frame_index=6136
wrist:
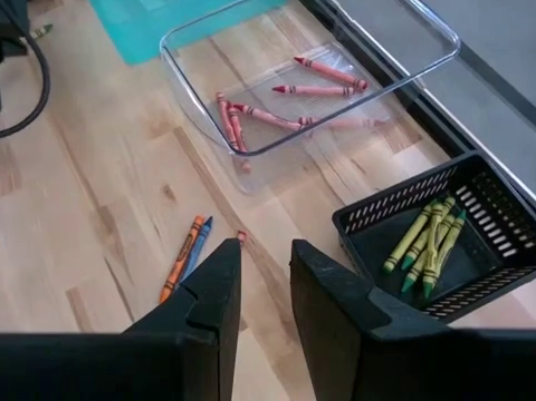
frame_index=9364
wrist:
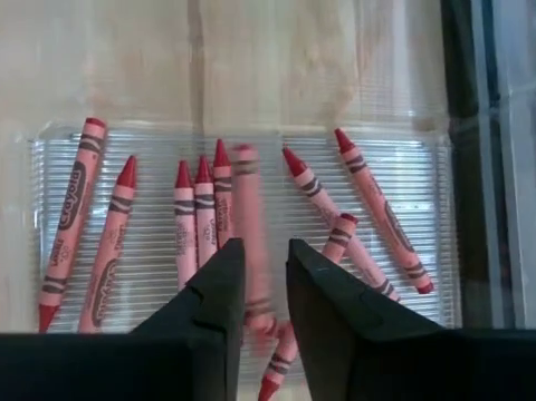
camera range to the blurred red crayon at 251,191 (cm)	17.2
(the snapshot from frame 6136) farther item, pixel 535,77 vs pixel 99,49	pixel 535,77
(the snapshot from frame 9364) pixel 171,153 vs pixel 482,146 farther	pixel 482,146
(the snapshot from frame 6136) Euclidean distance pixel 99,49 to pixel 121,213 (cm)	23.2
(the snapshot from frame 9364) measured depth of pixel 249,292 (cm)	16.8
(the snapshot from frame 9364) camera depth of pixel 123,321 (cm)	15.5
